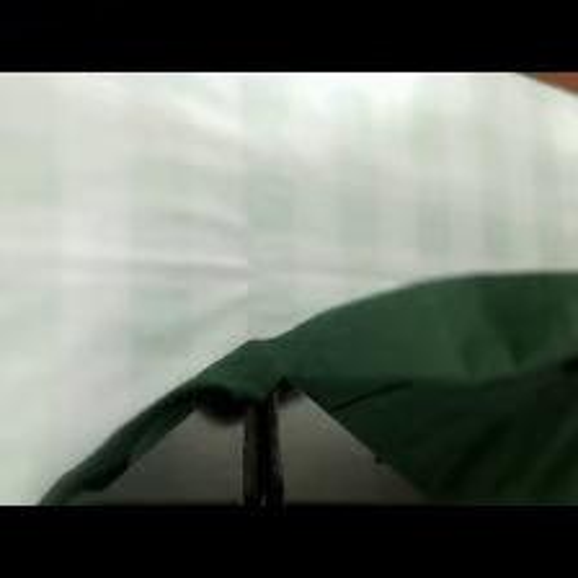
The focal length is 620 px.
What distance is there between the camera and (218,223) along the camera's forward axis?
391mm

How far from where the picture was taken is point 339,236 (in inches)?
17.39

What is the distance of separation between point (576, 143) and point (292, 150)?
34.7 cm

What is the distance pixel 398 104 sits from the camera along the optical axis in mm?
487

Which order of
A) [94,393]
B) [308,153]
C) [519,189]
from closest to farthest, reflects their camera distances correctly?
[94,393], [308,153], [519,189]

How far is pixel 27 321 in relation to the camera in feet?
1.062

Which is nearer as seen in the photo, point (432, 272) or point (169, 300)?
point (169, 300)

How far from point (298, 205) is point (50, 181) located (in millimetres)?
164

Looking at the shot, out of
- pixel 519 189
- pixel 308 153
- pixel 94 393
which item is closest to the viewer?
pixel 94 393

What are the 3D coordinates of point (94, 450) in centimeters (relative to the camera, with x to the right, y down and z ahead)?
(-9.4, 8.2, 33.4)

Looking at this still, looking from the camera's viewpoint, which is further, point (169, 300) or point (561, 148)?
point (561, 148)

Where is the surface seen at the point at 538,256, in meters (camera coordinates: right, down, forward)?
(0.243, -0.038, 0.561)

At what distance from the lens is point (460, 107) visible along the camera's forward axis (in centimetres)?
52.7

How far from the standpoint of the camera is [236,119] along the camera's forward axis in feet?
1.330

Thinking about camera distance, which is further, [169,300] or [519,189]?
[519,189]

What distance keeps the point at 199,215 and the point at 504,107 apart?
33.2cm

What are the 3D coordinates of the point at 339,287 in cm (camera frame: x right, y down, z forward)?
(4.9, -0.8, 43.6)

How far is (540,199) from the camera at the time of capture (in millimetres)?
573

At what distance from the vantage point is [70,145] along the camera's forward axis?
13.62 inches

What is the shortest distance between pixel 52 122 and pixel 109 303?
0.104m

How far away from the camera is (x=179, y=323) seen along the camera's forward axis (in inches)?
14.54

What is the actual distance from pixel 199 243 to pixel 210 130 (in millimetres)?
75

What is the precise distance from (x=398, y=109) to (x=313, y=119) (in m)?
0.087
